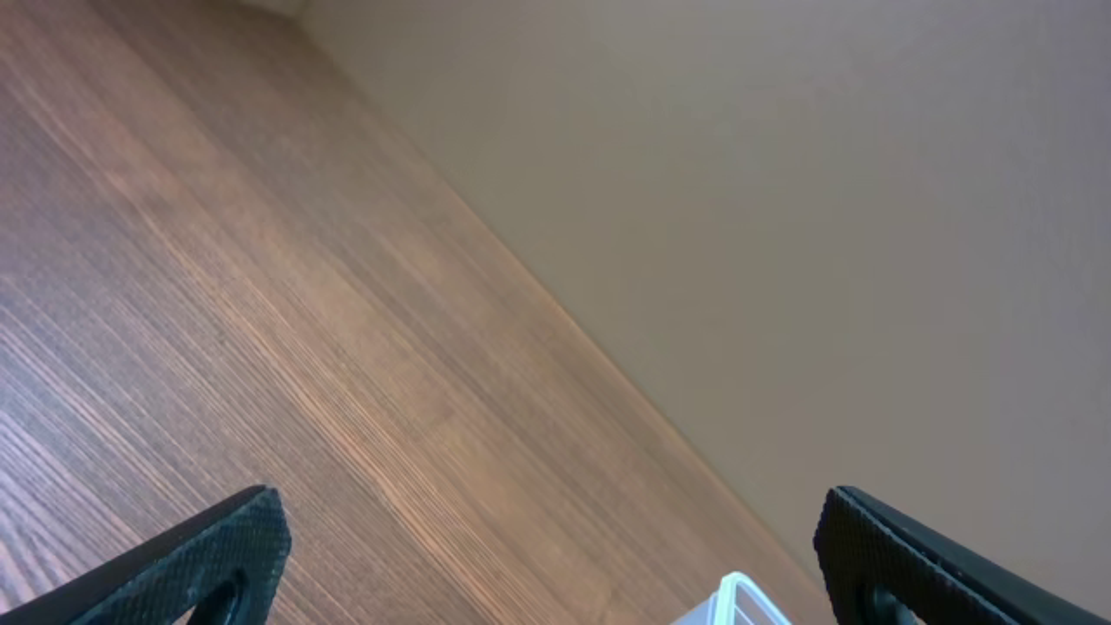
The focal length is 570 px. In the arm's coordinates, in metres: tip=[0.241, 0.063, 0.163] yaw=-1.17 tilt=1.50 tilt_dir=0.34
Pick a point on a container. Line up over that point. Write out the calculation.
Container: at (742, 592)
Going straight down, the gripper lands: below the picture
Gap right in the picture: about 0.216 m
Gap up in the picture: about 0.118 m
Picture right, in the arm's axes = (cos(yaw), sin(yaw)) = (cos(-1.17), sin(-1.17)) = (0.390, -0.921)
Picture up, in the arm's axes = (-sin(yaw), cos(yaw)) = (0.921, 0.390)
Move = gap right * picture right + gap up * picture up = 0.216 * (0.390, -0.921) + 0.118 * (0.921, 0.390) = (0.193, -0.153) m
Goal = tip + move = (0.241, 0.063) + (0.193, -0.153) = (0.434, -0.090) m
Distance to move = sqrt(0.193^2 + (-0.153)^2) = 0.246 m
Lined up already (within 0.02 m)? 0.246 >= 0.02, so no
